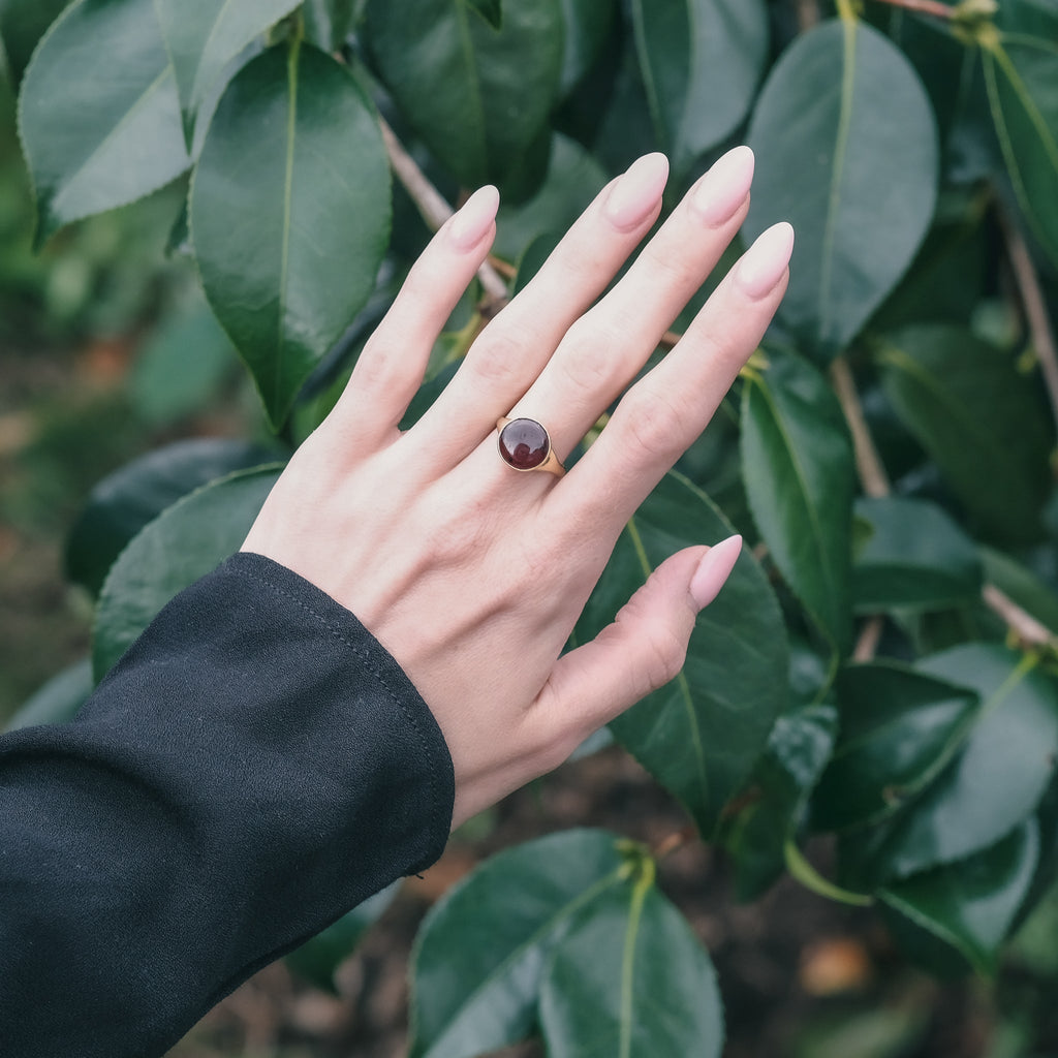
At its longest, the green leaf located at [289, 213] measures roughly 9 centimetres.
Taking depth into account, the green leaf located at [289, 213] and the cabochon ring located at [527, 446] are 9 centimetres apart.
From the image, the width of the green leaf located at [289, 213] is estimated at 5 centimetres.
